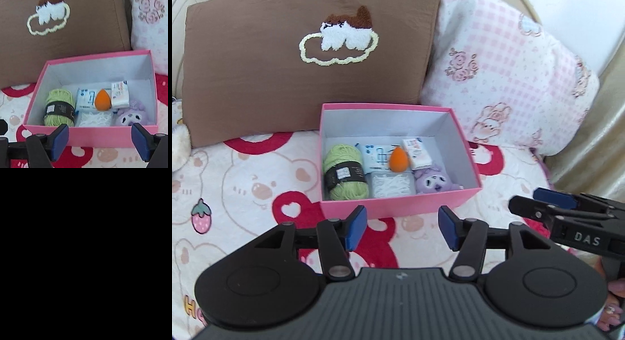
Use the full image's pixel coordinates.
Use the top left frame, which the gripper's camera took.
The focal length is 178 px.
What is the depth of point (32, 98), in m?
0.414
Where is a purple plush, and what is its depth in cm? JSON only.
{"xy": [132, 117], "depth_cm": 39.6}
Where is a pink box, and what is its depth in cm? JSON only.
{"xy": [101, 138], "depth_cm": 35.8}
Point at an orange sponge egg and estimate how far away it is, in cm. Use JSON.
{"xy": [102, 100], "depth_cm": 43.5}
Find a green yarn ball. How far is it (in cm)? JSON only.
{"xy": [60, 107], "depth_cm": 42.1}
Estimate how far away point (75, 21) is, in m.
0.429
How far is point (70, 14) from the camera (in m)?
0.423
